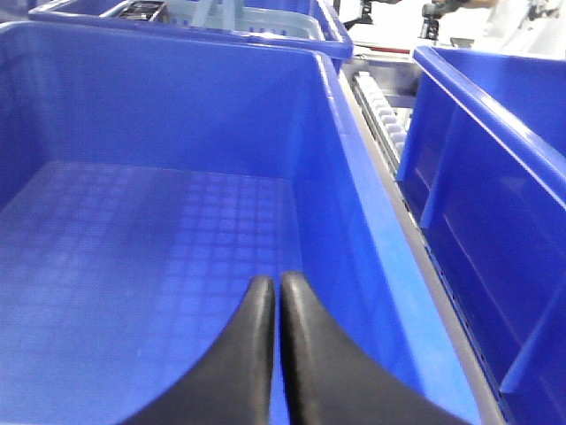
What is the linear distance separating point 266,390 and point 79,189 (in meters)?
0.451

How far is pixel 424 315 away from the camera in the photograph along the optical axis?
0.525ft

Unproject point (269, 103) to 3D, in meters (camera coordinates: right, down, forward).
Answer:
(-0.004, -0.098, 0.480)

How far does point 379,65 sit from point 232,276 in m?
0.774

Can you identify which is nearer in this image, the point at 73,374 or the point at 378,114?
the point at 73,374

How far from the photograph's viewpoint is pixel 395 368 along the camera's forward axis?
0.513 feet

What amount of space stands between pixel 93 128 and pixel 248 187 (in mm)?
187

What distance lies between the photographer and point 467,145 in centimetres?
38.8

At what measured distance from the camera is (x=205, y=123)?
19.38 inches

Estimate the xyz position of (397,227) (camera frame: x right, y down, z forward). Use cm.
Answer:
(5.9, 1.7, 20.7)

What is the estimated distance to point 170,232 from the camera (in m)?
0.424

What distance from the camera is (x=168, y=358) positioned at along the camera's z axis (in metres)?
0.304

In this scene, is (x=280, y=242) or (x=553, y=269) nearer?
(x=553, y=269)

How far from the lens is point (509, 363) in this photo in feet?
1.008

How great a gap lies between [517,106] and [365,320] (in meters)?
0.448

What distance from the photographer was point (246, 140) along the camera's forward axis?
1.649 ft

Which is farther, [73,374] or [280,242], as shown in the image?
[280,242]

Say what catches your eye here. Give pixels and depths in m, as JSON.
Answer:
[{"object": "blue tub", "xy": [133, 248], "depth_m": 0.400}]
